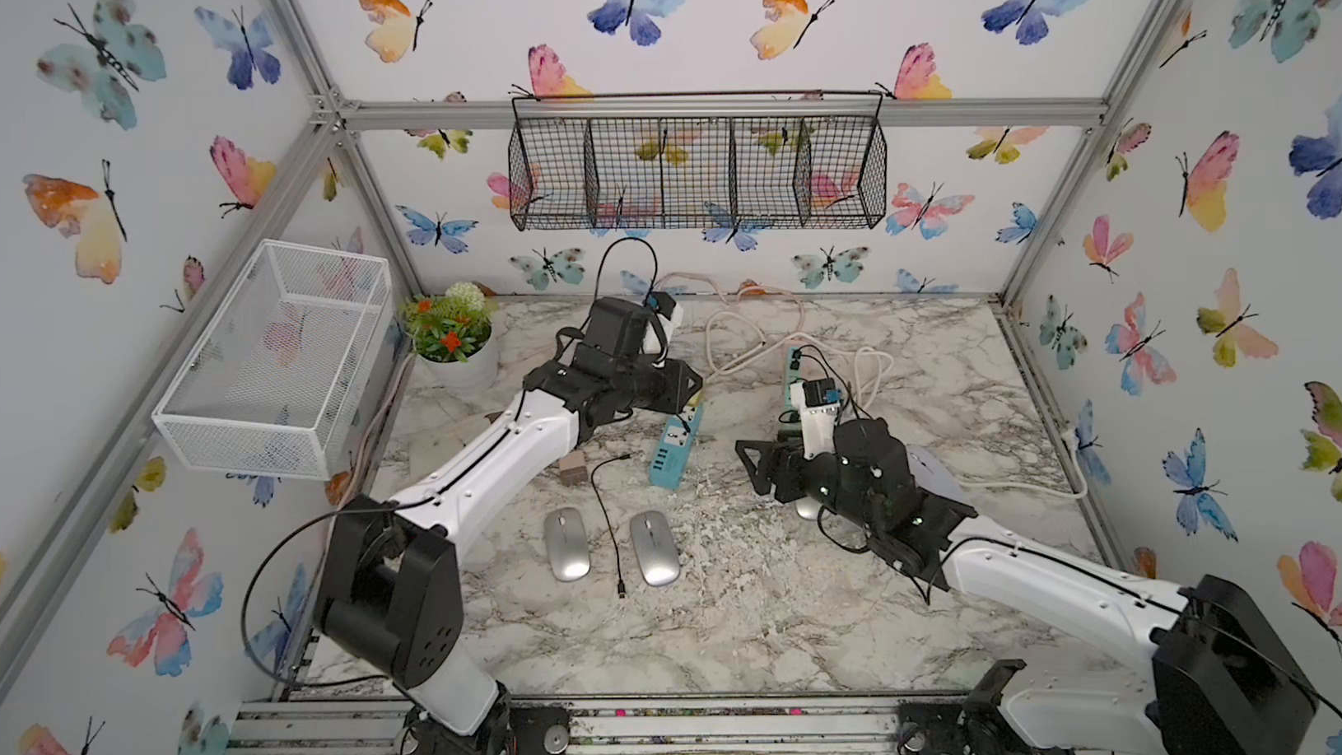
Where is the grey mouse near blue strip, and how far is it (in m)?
(656, 551), 0.889 m
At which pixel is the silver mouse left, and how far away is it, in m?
(566, 530), 0.909 m
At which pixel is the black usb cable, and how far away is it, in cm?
(622, 590), 87.2 cm
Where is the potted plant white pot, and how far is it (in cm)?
(481, 366), 99.6 cm
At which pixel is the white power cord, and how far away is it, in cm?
(709, 318), 120.2 cm
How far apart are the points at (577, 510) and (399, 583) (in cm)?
51.9
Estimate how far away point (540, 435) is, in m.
0.556
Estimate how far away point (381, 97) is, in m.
0.958
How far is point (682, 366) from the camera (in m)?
0.743
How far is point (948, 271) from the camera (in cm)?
123.4
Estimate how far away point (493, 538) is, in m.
0.931
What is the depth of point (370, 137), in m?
1.008
